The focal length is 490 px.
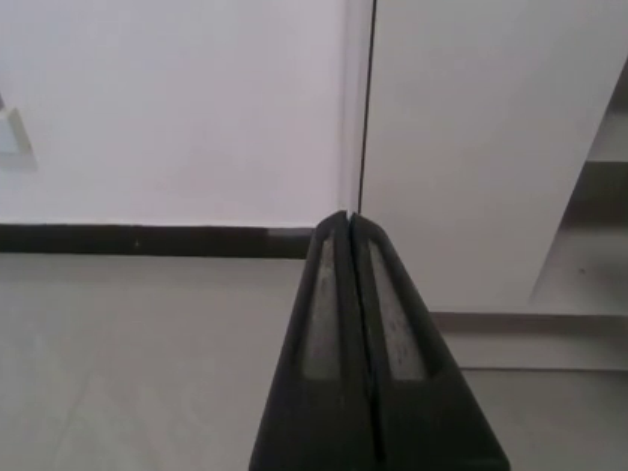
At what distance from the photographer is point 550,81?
1.381 feet

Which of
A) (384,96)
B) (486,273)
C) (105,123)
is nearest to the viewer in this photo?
(384,96)

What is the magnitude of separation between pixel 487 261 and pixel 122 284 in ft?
1.781

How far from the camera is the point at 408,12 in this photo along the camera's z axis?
1.264ft

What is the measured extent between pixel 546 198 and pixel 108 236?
634mm

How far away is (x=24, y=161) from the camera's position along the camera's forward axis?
71.9cm

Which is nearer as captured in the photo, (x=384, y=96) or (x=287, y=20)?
(x=384, y=96)

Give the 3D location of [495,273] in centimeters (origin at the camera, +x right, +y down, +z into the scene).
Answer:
(20.5, 4.3, 55.6)

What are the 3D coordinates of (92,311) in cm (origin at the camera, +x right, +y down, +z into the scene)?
(-33.3, 11.3, 72.7)

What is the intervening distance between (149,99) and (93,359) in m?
0.365

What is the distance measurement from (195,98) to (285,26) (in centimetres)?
15.4

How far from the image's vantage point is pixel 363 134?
0.449 m

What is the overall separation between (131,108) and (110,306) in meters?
0.293

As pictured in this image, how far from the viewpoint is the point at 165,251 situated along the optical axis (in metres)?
0.801

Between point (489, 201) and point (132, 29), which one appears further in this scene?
point (132, 29)

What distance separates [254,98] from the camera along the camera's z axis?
66.8cm

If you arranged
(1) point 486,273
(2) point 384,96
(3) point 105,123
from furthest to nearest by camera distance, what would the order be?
(3) point 105,123 > (1) point 486,273 > (2) point 384,96

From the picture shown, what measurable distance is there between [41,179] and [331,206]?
1.453ft

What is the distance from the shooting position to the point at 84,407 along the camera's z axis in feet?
2.035

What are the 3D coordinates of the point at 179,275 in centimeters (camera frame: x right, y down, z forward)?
(-21.5, 6.3, 77.7)

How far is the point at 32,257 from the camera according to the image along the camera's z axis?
0.798 metres

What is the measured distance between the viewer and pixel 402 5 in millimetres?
382

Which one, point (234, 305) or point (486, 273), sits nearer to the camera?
point (486, 273)
